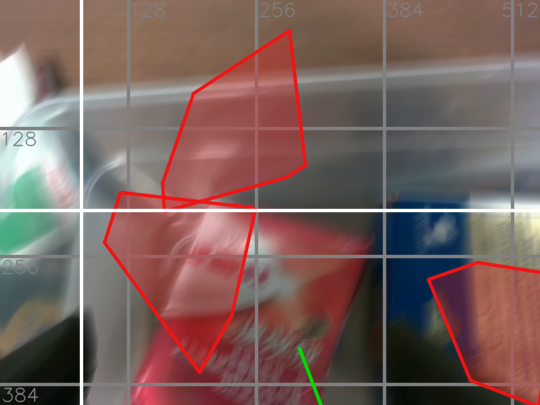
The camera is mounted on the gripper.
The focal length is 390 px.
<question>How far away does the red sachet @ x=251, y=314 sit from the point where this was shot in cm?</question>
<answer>13.9</answer>
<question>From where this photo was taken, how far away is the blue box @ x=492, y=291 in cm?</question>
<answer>14.7</answer>
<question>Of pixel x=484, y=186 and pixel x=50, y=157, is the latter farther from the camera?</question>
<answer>No</answer>
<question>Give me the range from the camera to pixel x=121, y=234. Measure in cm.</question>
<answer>15.8</answer>
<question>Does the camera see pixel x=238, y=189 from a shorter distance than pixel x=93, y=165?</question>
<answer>No</answer>
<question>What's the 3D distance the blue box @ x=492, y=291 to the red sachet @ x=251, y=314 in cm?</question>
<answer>8.8</answer>
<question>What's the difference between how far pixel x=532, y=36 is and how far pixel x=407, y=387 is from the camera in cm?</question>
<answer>13.1</answer>
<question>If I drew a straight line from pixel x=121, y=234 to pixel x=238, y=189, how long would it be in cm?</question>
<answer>5.3</answer>
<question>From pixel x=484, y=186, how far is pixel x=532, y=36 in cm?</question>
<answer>10.7</answer>
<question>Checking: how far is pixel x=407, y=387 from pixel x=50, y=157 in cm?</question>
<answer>11.3</answer>
